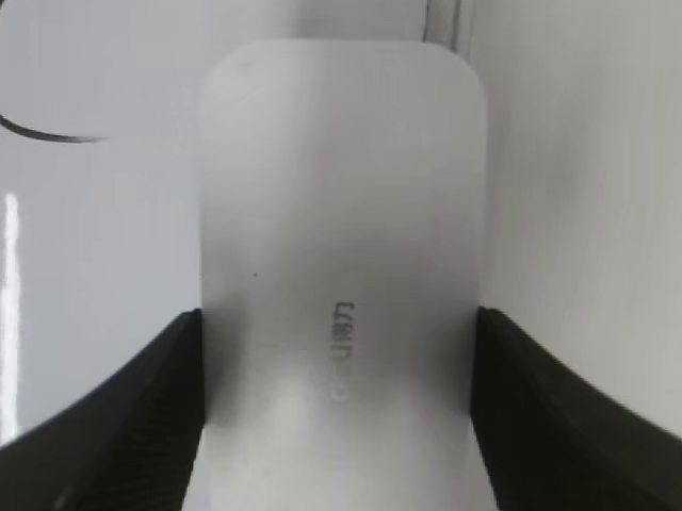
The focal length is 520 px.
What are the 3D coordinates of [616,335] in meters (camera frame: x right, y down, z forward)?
(0.118, 0.043, 0.228)

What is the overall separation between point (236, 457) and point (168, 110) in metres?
0.155

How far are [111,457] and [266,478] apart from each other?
0.178ft

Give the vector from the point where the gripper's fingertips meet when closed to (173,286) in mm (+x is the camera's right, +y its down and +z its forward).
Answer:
(-73, -3, 106)

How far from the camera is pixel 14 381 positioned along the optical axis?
234 mm

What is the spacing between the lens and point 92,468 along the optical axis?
6.5 centimetres

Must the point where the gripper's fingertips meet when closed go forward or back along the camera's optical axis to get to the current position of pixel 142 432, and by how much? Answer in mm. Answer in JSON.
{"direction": "back", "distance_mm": 41}

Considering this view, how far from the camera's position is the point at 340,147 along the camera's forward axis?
0.345 ft

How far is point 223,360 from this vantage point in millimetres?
112

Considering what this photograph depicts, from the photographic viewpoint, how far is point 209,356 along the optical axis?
0.112m

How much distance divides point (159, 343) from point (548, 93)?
18.9 cm

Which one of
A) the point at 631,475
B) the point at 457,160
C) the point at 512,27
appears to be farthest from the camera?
the point at 512,27

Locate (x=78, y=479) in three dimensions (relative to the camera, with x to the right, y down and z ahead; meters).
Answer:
(-0.031, 0.029, 0.062)

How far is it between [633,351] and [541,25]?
145 mm

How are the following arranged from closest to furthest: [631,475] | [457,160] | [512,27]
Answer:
[631,475]
[457,160]
[512,27]

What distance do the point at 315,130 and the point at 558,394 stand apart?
0.065 m

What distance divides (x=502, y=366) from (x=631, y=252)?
160 millimetres

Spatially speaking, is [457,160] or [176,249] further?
[176,249]

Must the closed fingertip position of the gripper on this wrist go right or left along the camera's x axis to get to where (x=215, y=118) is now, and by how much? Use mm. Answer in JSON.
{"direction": "left", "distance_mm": 24}

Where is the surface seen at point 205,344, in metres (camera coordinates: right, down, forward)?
(-0.029, 0.023, 0.111)

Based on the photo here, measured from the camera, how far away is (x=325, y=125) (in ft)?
0.343

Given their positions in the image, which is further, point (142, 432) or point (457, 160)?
point (457, 160)

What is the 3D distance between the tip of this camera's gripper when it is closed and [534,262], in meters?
0.135

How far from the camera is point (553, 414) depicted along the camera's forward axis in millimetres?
78

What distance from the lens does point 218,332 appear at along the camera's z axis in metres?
0.111

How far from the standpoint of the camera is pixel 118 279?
228mm
